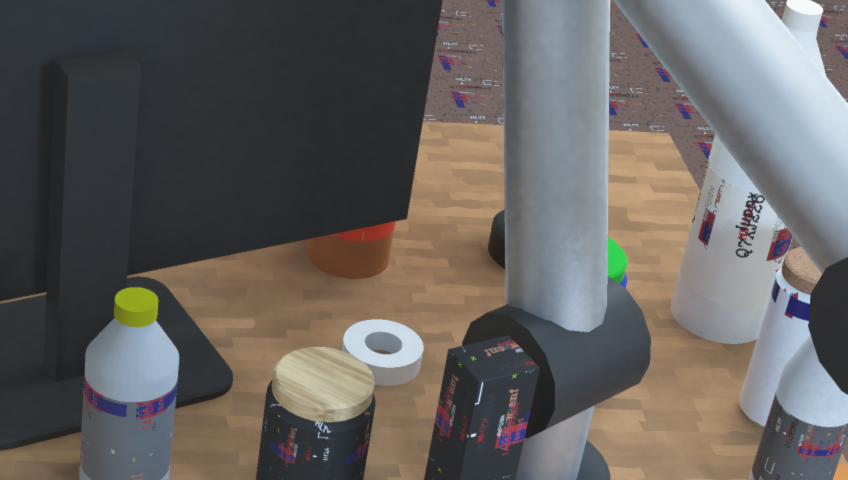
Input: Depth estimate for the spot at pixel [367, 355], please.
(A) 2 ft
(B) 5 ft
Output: B
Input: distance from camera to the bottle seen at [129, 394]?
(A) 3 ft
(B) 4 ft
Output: B
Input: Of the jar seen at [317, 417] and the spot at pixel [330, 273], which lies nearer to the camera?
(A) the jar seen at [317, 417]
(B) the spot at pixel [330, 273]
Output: A
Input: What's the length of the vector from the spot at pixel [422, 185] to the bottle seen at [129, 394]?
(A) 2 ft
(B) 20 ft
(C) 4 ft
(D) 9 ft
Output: A
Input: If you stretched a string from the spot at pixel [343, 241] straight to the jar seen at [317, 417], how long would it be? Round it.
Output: 1 ft.
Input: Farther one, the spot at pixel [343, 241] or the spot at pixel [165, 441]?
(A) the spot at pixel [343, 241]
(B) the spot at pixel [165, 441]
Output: A
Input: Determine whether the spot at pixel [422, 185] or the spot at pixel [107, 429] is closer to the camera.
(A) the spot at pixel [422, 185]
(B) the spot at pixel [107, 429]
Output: B
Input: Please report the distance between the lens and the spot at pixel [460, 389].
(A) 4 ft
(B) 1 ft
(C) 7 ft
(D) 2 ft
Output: A
